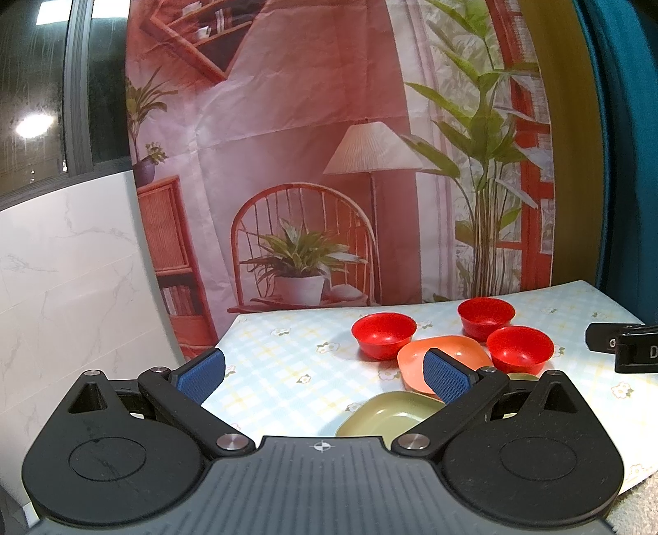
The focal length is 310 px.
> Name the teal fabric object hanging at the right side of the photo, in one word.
Curtain
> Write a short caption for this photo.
A gripper faces colorful tableware set out in front of a printed backdrop.
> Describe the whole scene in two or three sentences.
A black gripper reaches toward a table covered with a pale checked cloth, where red bowls sit alongside orange and green dishes. Behind the table hangs a printed backdrop showing a chair, a lamp and potted plants. A marbled wall with a window above it is on the left, and a teal curtain hangs on the right.
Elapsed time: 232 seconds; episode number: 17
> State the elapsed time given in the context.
The elapsed time is 232 seconds.
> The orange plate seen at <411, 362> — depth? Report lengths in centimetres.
44.8 centimeters
